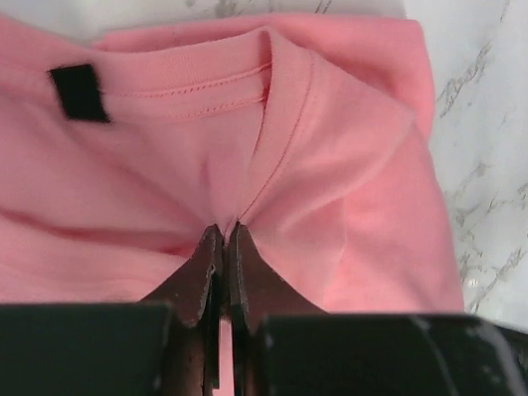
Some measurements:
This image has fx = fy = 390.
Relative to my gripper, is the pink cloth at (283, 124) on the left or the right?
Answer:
Right
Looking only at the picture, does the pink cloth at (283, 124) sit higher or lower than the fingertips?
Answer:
Higher
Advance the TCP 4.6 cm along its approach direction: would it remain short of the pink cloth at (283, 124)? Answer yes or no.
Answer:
No
